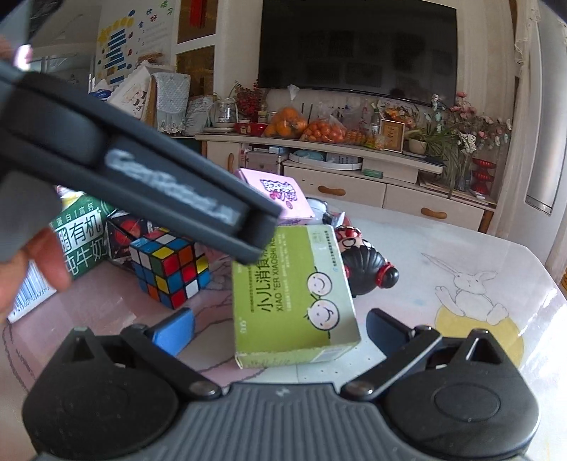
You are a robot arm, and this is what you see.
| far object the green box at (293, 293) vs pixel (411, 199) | pixel (411, 199) |
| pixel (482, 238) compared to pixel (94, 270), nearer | pixel (94, 270) |
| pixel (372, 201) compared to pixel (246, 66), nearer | pixel (372, 201) |
